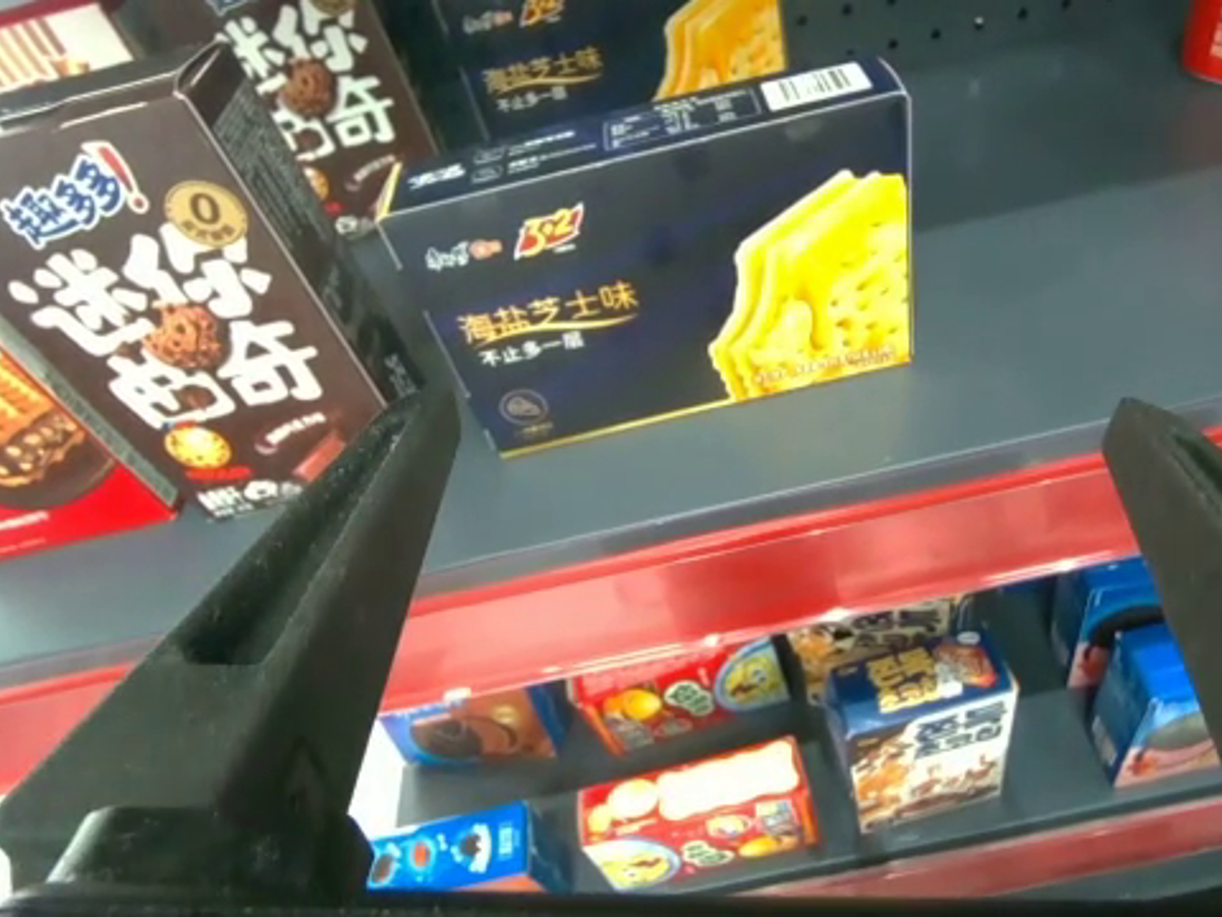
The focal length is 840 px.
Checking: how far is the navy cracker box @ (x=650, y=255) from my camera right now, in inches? About 10.5in.
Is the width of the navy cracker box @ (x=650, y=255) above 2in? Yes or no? Yes.
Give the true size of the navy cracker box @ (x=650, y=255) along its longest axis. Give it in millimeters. About 161mm.
